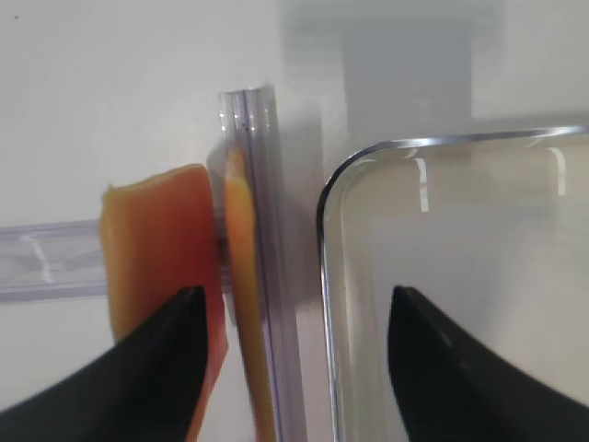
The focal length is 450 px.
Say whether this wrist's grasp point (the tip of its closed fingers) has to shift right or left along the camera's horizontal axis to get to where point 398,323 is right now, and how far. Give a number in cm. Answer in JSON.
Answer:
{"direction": "right", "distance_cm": 2.4}

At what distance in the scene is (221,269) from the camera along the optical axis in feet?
0.619

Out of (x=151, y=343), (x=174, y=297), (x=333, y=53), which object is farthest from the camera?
(x=333, y=53)

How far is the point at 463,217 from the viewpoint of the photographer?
192 millimetres

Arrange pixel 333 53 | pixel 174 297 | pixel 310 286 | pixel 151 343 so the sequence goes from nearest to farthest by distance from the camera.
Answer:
pixel 151 343
pixel 174 297
pixel 333 53
pixel 310 286

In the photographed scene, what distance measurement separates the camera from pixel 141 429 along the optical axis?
7.4cm

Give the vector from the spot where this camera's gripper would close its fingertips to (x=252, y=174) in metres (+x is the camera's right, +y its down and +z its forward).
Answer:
(-0.019, -0.039, 0.068)

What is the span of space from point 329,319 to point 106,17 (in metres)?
0.155

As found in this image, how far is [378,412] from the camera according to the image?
215 millimetres

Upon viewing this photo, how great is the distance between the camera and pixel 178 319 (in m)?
0.096

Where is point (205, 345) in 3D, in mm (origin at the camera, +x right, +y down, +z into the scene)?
(-23, 38, 117)

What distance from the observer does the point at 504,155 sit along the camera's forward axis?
0.610 feet

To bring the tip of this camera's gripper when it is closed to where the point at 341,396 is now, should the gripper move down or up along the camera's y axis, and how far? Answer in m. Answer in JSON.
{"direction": "down", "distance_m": 0.062}

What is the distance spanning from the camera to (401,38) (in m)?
0.175

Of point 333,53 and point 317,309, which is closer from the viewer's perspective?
point 333,53

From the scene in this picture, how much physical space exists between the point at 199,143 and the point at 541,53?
139 millimetres

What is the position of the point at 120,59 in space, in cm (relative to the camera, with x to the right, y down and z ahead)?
(-7.0, -5.6, 18.1)

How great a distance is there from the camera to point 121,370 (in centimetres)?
7.8

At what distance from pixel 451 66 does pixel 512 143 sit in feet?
0.125

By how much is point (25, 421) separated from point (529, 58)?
0.623ft

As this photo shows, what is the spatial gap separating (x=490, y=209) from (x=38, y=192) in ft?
0.631

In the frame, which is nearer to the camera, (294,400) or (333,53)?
(333,53)

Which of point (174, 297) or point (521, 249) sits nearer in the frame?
point (174, 297)

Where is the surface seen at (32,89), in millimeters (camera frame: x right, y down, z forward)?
(-107, -45, 185)

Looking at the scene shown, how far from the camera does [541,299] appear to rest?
0.199 meters

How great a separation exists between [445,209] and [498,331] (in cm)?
6.2

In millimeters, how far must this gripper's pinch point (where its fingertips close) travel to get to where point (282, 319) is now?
87
